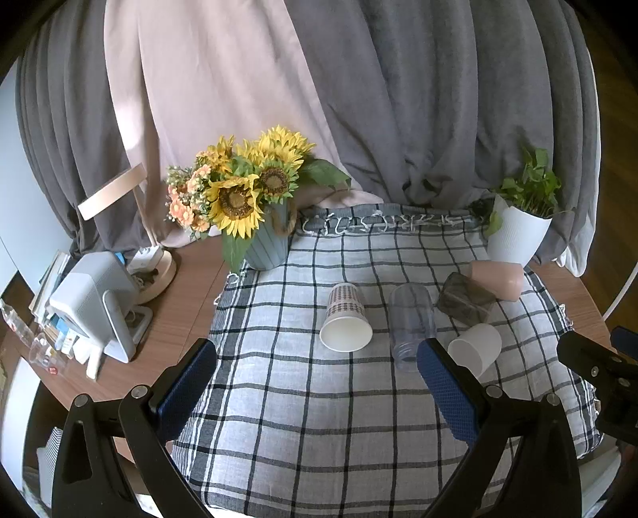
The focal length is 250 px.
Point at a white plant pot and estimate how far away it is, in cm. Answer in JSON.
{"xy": [521, 232], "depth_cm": 34.5}
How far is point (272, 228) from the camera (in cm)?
44.1
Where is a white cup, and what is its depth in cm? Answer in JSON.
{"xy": [346, 331], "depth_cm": 32.8}
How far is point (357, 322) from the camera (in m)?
0.318
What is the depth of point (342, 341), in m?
0.338
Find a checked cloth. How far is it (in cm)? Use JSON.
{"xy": [295, 427], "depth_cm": 27.4}
